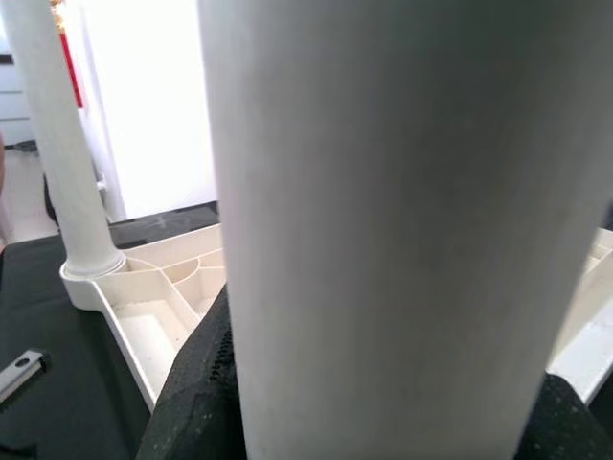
How far is point (205, 295) from where the picture was taken?
A: 0.147m B: 0.389m C: 0.240m D: 0.633m
B
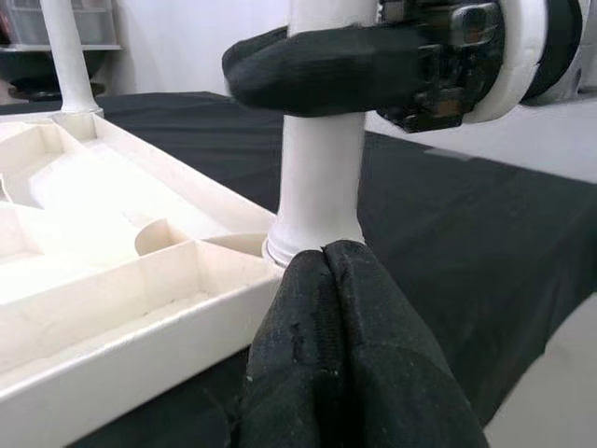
How far is point (463, 347) from where the picture was taken?
A: 0.319m B: 0.222m C: 0.155m D: 0.108m
B
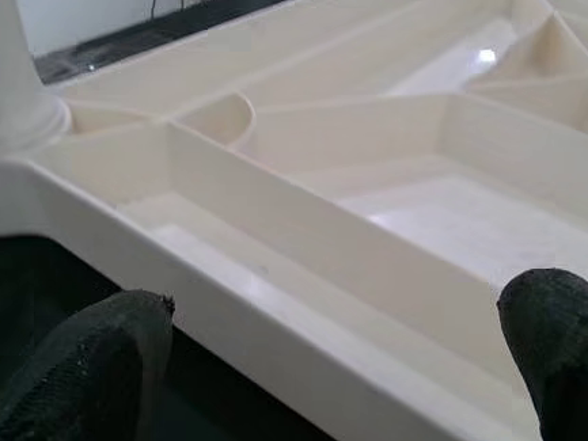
How far is point (212, 151) from where the picture was taken?
A: 0.106m B: 0.210m
B
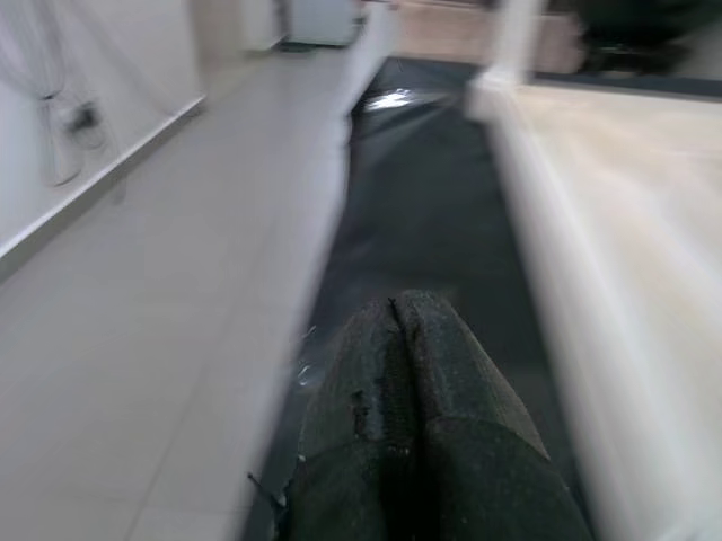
How far is point (439, 490) from where the picture was taken?
A: 0.060m B: 0.031m
A
